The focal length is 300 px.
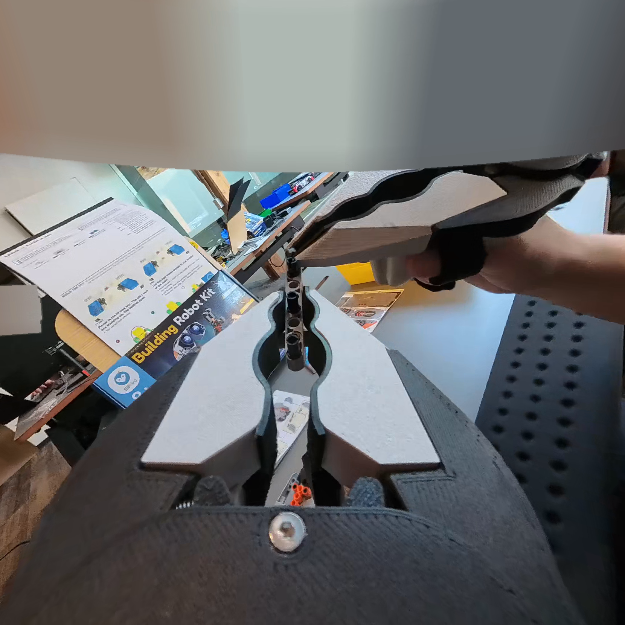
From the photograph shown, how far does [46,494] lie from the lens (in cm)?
247.1

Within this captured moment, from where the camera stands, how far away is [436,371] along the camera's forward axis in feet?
1.390

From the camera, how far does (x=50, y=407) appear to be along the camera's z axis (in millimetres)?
1388

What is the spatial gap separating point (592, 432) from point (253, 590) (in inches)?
13.03

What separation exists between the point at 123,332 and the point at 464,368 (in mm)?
596

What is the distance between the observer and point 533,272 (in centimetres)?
19.7

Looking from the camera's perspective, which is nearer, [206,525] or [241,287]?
[206,525]

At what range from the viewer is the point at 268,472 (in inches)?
16.31

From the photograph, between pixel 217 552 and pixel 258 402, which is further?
pixel 258 402

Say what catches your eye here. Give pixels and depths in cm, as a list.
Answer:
- black perforated beam (293, 328): 12.1 cm
- blue kit box (169, 346): 53.3 cm
- leaflet (369, 307): 64.7 cm
- instruction sheet (111, 264): 60.7 cm
- grey table (444, 350): 44.6 cm

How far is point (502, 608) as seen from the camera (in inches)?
1.66

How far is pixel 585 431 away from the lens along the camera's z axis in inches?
10.47

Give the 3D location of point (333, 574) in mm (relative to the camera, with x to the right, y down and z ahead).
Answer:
(3, 39, 44)

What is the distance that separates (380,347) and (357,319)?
0.539 meters

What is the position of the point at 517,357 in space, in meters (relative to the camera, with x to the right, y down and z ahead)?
(0.229, 0.052, 0.353)

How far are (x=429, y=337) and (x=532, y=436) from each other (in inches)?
8.41

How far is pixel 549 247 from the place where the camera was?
18.9 centimetres

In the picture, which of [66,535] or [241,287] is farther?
[241,287]
